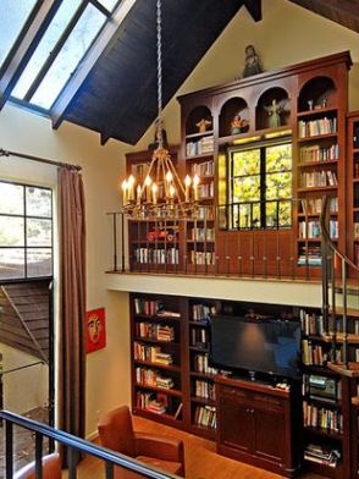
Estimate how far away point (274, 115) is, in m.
5.180
